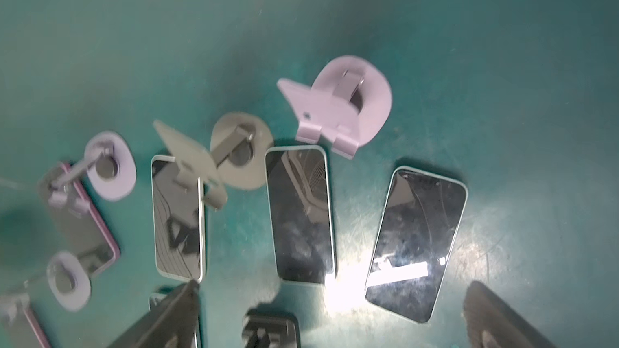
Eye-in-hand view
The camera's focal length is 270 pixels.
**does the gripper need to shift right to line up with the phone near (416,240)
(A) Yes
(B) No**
(A) Yes

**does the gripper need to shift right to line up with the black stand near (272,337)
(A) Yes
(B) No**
(B) No

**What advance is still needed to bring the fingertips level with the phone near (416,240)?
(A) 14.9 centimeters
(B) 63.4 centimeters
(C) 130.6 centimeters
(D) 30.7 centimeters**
(A) 14.9 centimeters

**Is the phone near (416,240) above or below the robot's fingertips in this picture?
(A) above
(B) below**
(A) above

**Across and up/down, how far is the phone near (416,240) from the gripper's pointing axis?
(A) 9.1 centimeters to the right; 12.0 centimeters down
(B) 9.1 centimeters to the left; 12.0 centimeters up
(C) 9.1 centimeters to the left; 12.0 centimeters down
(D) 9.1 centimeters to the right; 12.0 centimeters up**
(A) 9.1 centimeters to the right; 12.0 centimeters down

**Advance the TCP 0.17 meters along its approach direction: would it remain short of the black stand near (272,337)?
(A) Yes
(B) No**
(B) No

